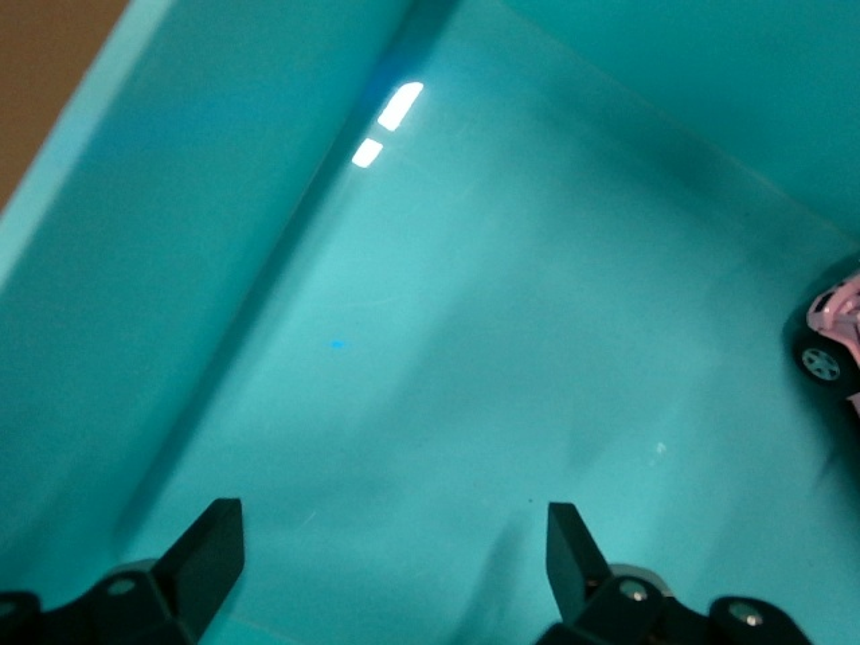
### How far across, left or right, is the bin at (444,323) from the jaws?
Right 15 mm.

### Euclidean distance, fingertips → the pink jeep toy at (836,333)?
162 mm.

### Approach-axis distance from fingertips to the bin at (444,323), please.
24 mm.

